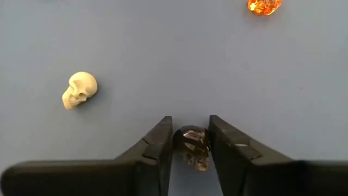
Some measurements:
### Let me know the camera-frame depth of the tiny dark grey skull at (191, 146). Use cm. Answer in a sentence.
The tiny dark grey skull at (191, 146) lies at roughly 9.7 centimeters from the camera.

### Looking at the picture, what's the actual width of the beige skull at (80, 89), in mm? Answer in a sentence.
The width of the beige skull at (80, 89) is 16 millimeters.

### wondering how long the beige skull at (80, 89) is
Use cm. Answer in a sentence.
Taking its longest dimension, the beige skull at (80, 89) measures about 2.2 centimeters.

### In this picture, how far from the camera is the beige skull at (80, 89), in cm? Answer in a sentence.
Relative to the camera, the beige skull at (80, 89) sits at a depth of 10.5 centimeters.

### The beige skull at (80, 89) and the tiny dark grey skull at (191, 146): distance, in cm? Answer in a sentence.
The actual distance between the beige skull at (80, 89) and the tiny dark grey skull at (191, 146) is close to 7.3 centimeters.

